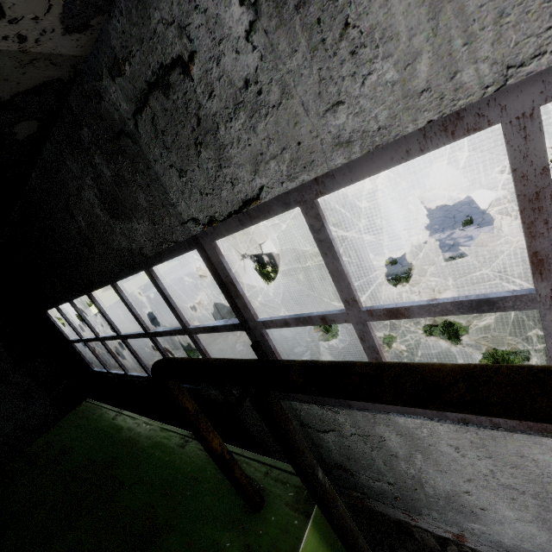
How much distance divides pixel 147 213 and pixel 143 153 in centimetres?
69

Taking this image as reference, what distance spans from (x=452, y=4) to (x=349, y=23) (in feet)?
1.57

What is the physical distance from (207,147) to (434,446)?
3.59 metres

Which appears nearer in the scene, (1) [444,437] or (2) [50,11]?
(2) [50,11]

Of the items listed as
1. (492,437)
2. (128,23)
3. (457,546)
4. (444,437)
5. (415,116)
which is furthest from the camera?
(457,546)

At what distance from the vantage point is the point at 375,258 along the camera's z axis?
44.3 feet

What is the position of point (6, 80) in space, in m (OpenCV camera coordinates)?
(-2.24, -1.63, 2.30)

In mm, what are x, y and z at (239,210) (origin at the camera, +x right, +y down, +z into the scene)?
(-333, -592, 2508)

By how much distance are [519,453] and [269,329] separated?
8.10ft

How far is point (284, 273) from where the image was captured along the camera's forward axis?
17.2 metres

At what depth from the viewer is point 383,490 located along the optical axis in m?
3.69

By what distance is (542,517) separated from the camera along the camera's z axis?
8.38 feet

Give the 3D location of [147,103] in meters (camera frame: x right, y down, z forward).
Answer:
(-1.12, -1.51, 2.41)

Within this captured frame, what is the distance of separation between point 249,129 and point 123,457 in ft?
13.9

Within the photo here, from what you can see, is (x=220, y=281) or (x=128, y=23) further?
(x=220, y=281)

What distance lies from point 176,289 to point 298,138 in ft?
38.4

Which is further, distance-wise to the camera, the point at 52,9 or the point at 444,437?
the point at 444,437

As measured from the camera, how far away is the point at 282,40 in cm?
168

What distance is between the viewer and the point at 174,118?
2354 mm

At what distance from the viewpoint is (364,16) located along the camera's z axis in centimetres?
144

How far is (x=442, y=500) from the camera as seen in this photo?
316cm

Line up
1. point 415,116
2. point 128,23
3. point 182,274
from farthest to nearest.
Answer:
point 182,274 > point 128,23 > point 415,116

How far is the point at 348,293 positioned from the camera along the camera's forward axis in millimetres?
2424
